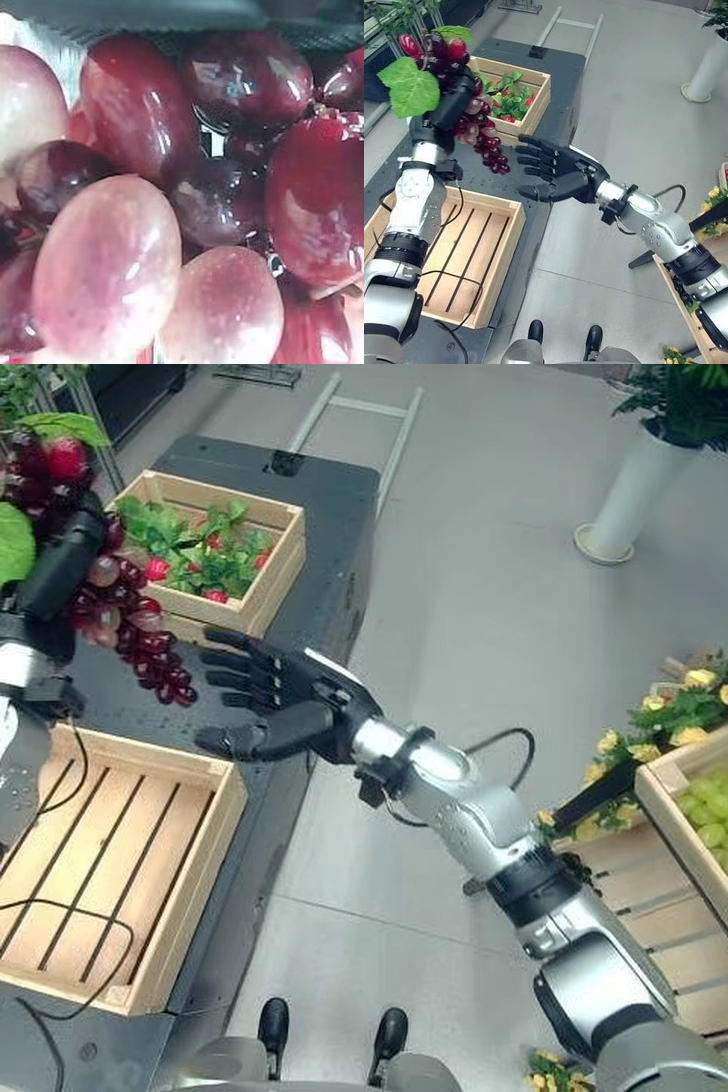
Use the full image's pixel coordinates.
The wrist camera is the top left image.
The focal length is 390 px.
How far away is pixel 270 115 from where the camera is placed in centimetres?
7.3

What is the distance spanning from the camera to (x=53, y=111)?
0.268 ft

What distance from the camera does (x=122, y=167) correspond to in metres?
0.077

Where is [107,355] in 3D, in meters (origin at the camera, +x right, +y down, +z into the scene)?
(-0.012, 0.027, 0.064)

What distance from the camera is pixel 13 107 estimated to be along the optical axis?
3.07 inches

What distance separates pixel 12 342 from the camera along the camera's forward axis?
71mm

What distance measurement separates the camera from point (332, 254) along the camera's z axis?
2.70 inches

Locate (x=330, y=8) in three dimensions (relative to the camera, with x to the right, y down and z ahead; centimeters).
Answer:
(2.0, -2.3, 5.0)

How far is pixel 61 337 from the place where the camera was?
0.211 feet

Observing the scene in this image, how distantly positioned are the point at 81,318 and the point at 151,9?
0.154ft

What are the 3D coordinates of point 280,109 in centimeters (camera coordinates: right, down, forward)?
(1.9, -1.4, 7.2)

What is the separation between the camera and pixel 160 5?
0.169ft

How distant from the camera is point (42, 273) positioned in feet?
0.220

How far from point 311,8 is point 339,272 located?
0.148 ft
